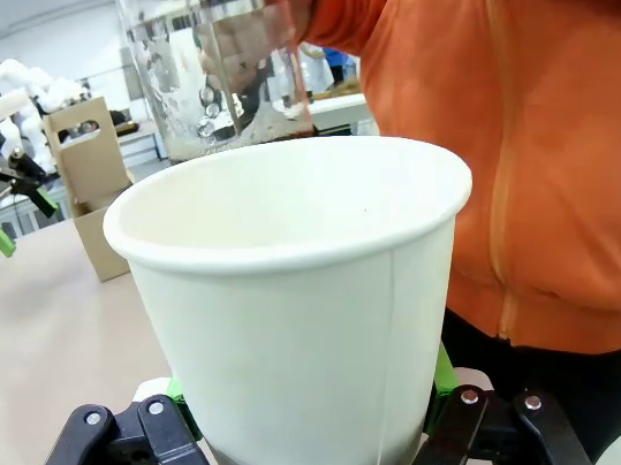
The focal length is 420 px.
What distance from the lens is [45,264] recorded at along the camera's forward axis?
58.6 cm

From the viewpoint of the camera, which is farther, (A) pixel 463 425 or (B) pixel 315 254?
(A) pixel 463 425

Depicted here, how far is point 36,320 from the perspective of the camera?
425mm

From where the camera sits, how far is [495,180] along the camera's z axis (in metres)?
0.267

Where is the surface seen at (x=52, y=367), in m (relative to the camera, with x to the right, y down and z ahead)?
(-0.248, 0.132, 0.338)

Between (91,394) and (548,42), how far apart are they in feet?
1.389

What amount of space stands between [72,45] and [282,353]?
653.3 centimetres

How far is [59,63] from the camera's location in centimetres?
495.4

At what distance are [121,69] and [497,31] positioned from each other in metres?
6.290

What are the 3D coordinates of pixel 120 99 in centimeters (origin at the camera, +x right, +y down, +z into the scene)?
(-276.4, -195.8, 551.1)

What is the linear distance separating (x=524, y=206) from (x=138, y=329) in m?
0.353

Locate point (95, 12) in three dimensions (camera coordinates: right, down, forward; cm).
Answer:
(-306.9, -320.4, 491.7)

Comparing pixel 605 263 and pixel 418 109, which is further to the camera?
pixel 418 109

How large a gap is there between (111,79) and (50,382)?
6155 millimetres

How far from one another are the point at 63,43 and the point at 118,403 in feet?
20.946

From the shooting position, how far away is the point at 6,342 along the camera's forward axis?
1.267ft

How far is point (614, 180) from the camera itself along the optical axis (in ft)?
0.663

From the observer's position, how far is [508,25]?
221mm

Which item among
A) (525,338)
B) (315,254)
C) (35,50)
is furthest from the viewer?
(35,50)

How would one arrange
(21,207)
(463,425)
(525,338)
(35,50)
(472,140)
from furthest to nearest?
(35,50)
(21,207)
(525,338)
(472,140)
(463,425)

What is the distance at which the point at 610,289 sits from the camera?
222 mm

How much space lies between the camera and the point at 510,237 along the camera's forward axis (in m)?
0.264

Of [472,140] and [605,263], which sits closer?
[605,263]
